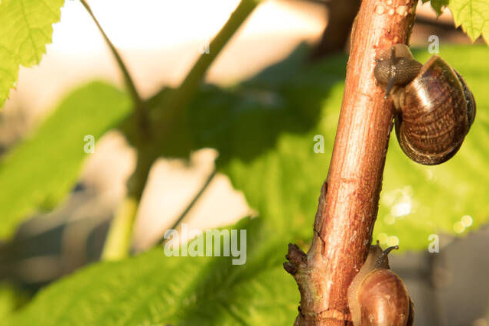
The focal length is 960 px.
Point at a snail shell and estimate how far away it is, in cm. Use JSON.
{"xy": [426, 105], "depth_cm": 21.2}
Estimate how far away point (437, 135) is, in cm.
21.5
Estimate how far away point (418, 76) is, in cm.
21.0
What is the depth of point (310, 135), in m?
0.366
